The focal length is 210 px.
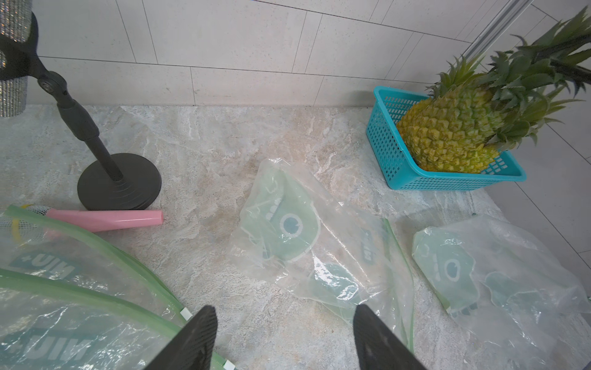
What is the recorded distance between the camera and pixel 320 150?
0.50m

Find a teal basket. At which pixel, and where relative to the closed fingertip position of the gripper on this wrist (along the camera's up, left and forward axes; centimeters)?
[386, 140], offset (16.7, -23.3, 38.9)

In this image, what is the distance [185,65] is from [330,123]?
0.36m

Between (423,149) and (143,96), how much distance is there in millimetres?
633

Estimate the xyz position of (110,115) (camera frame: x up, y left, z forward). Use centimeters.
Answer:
(14.3, 34.4, 40.2)

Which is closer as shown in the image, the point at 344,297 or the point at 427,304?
the point at 344,297

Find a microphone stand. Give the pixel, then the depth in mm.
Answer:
[118, 188], 324 mm

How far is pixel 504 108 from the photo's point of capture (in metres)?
0.36

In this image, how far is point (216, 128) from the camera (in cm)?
45.3

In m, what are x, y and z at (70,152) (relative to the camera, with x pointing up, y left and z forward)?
(0.065, 0.363, 0.346)

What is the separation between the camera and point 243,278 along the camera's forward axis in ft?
1.06

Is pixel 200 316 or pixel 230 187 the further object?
pixel 230 187

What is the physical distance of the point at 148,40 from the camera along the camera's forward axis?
377 millimetres

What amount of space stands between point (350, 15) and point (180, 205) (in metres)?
0.51

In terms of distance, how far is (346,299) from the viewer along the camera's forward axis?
34.9 cm

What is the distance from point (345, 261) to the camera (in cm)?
38.2

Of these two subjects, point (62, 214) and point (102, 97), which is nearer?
point (62, 214)

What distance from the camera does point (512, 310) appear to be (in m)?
0.42

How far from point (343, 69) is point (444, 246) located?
46.1 centimetres
